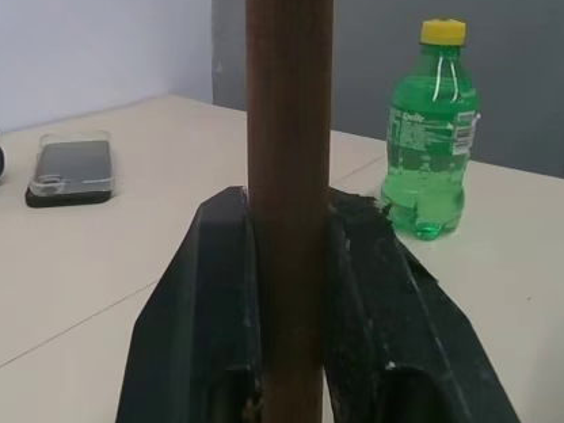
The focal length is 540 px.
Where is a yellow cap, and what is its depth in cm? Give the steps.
Pixel: (439, 31)
Endpoints: (422, 32), (465, 32)
Apparent span = 465 - 422 = 43 px
True span ≈ 2.8 cm
Distance from the camera = focal length · true span / apparent span = 540 · 2.8 / 43 = 35.2 cm
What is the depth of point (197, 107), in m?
0.833
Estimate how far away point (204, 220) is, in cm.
8.0
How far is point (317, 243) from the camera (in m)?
0.079
